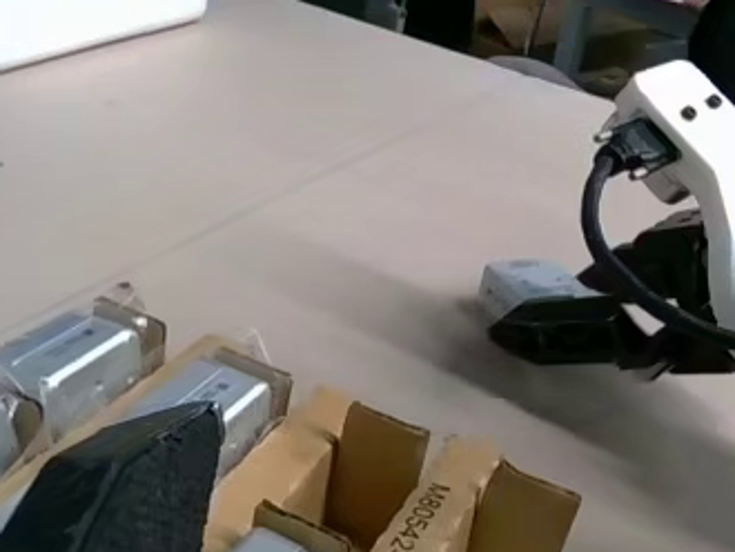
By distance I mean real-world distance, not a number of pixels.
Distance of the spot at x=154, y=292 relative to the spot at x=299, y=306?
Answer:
~0.059 m
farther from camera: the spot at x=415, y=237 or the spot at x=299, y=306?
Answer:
The spot at x=415, y=237
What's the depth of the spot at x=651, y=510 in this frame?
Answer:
~0.292 m
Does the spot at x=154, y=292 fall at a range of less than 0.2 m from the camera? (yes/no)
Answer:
No
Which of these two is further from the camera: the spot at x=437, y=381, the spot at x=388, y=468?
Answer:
The spot at x=437, y=381
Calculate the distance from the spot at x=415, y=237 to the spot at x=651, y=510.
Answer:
~0.205 m
